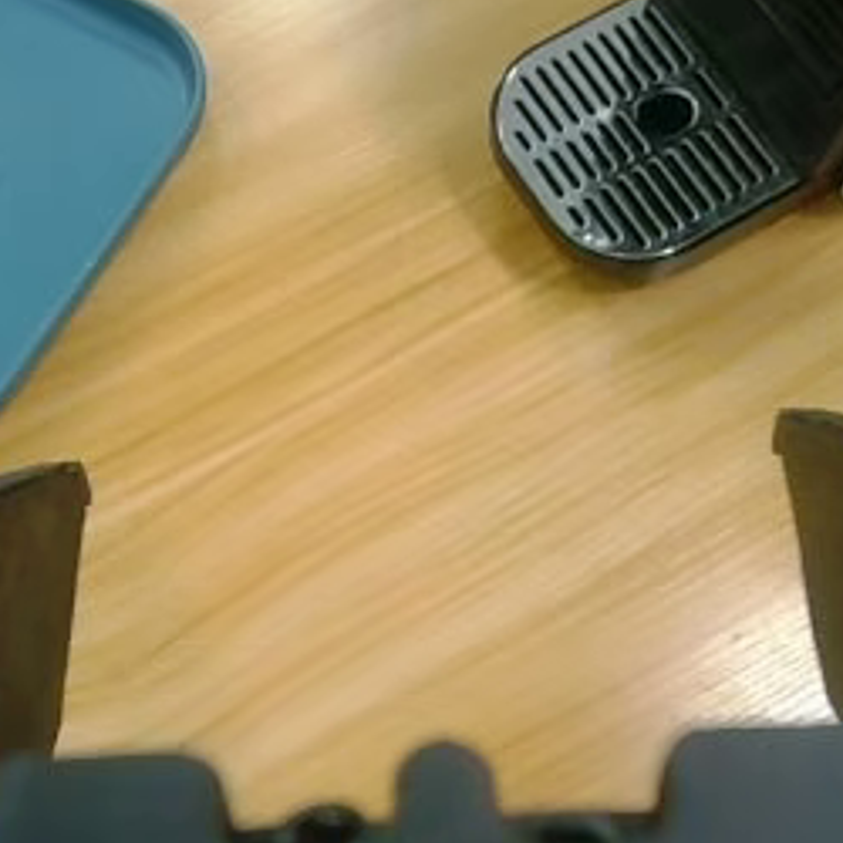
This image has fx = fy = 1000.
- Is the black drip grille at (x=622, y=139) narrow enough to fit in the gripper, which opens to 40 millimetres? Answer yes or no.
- no
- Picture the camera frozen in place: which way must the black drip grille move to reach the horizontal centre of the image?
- left
